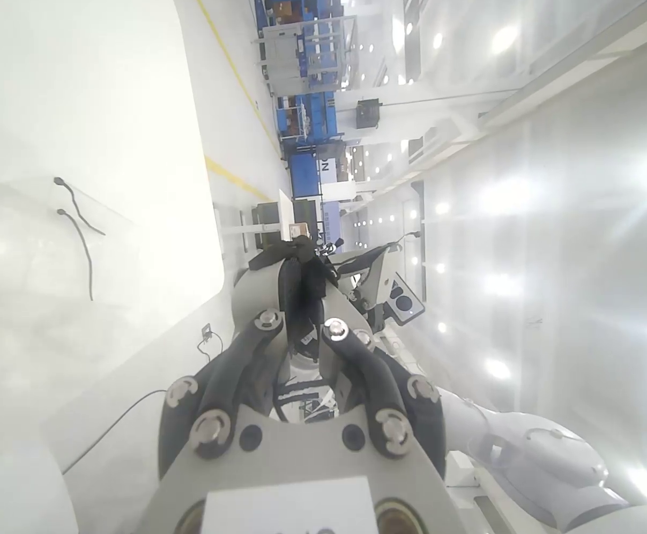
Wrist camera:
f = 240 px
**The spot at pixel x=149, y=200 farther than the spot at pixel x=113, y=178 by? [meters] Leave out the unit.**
0.061

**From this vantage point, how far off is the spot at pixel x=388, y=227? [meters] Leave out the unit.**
6.899

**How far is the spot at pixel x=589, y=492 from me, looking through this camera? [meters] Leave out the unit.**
0.346

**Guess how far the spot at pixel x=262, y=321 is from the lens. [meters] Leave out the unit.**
0.095

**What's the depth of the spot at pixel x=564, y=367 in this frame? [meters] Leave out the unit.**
3.582

